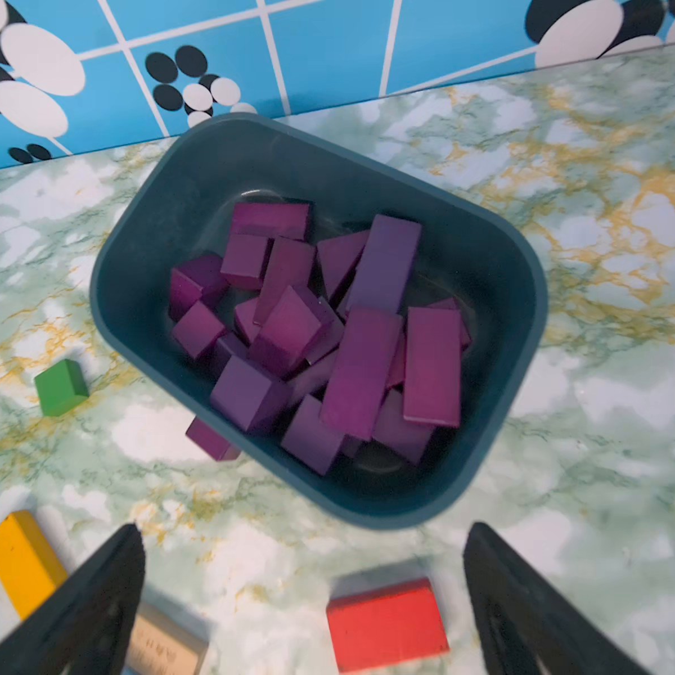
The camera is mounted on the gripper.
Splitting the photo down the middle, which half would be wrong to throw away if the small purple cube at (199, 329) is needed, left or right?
Left

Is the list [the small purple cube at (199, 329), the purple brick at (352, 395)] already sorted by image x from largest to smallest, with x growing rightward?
No

